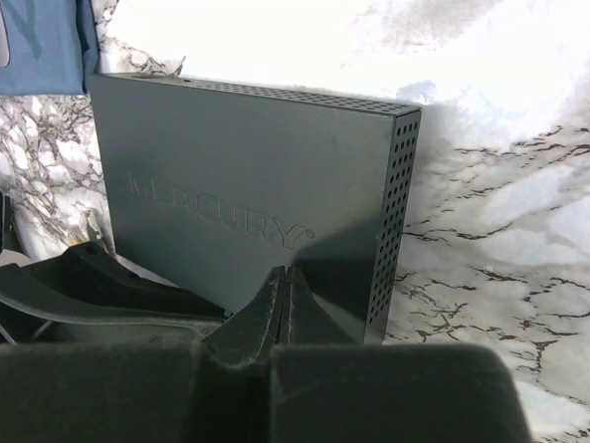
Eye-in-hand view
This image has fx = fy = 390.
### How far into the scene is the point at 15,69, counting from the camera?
25.7 centimetres

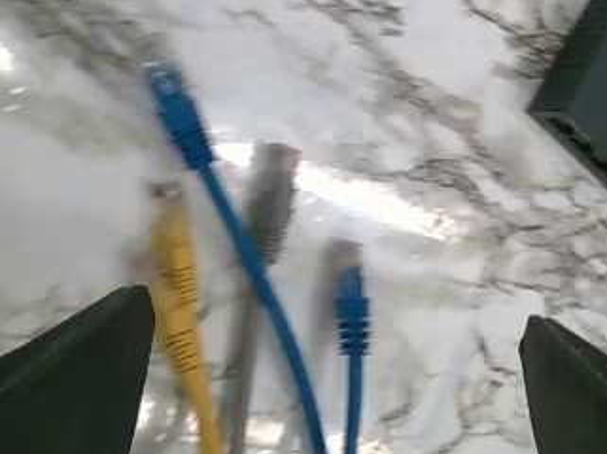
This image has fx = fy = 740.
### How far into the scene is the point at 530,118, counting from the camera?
32.4 centimetres

